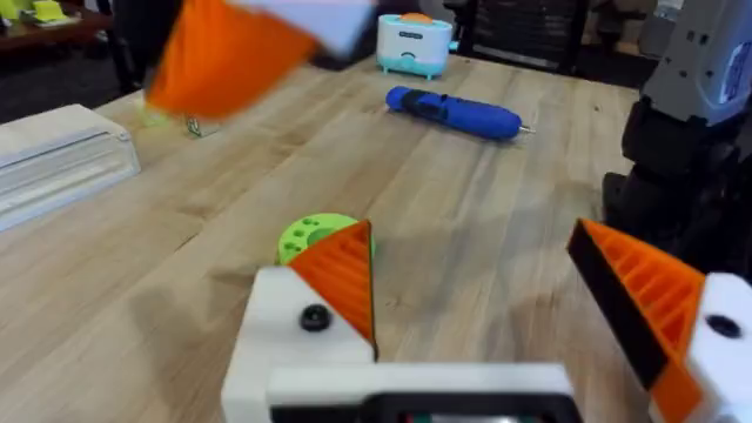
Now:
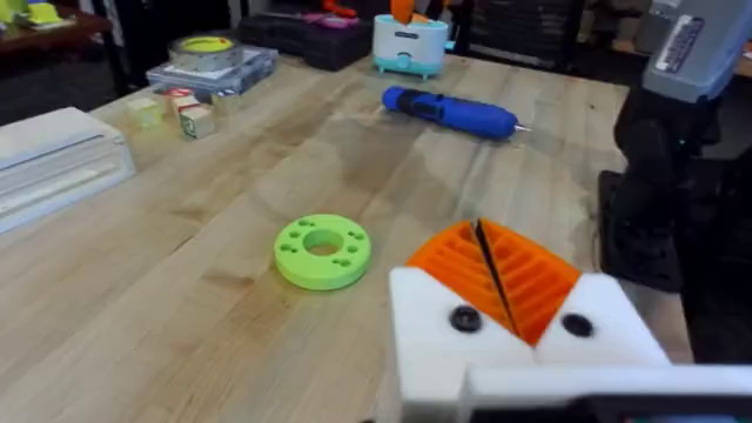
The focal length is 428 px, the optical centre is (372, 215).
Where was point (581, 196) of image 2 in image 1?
[585, 199]
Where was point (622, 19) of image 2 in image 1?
[626, 21]
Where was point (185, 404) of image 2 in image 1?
[189, 400]
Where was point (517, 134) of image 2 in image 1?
[521, 135]
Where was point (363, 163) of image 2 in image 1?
[367, 163]
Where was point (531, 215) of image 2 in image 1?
[535, 216]
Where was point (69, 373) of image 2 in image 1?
[75, 368]
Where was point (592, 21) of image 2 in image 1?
[597, 23]
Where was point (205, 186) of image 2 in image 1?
[209, 184]
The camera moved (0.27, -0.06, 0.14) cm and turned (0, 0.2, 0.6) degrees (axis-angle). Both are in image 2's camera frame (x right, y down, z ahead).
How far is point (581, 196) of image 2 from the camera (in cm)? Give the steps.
In image 1: (585, 199)
Lens distortion: small
Without the rotation = (585, 199) rotated by (0, -0.2, -0.6) degrees = (583, 197)
Disparity in x = 583 - 581 = 2 px, too small to triangulate
Depth ~ 51.7 cm
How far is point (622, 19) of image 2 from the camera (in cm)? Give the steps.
In image 1: (626, 21)
Lens distortion: small
Without the rotation = (626, 21) rotated by (0, -0.2, -0.6) degrees = (622, 19)
Disparity in x = 622 - 622 = 0 px, too small to triangulate
Depth ~ 150.6 cm
